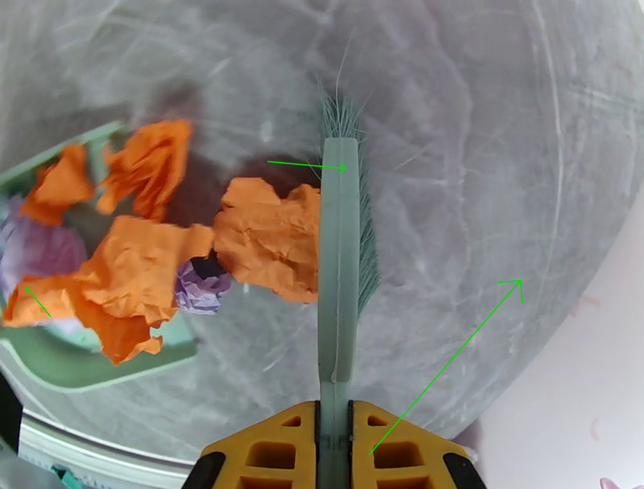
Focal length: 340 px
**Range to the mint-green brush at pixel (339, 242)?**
3.2 inches

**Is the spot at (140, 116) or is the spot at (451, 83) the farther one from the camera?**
the spot at (451, 83)

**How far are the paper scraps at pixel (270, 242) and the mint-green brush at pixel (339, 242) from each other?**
3.1 inches

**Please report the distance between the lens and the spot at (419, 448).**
2.6 inches

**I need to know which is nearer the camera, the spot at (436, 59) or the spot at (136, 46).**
the spot at (136, 46)

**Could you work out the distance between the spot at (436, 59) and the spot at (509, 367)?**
14.5 inches

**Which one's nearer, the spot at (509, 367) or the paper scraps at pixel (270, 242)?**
the paper scraps at pixel (270, 242)

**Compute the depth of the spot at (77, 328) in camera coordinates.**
6.3 inches

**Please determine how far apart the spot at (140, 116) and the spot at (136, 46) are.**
1.3 inches

